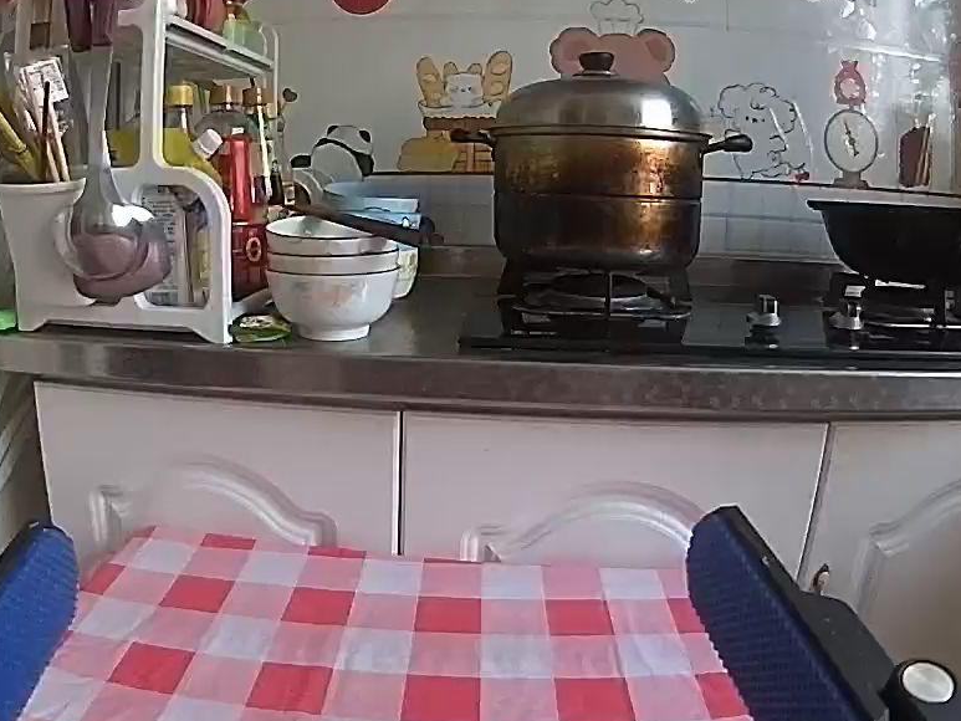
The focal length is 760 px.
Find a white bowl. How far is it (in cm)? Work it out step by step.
Location: (326, 307)
Edges: (275, 304), (391, 303)
Size in the image = √((391 − 275)² + (304 − 303)²) = 116 px
True size ≈ 10.9 cm
Distance from the camera = focal length × true size ÷ size in the image = 760 × 10.9 ÷ 116 = 71.4 cm
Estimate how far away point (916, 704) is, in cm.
5.9
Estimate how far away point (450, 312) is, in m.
0.828
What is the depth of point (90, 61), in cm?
63.8
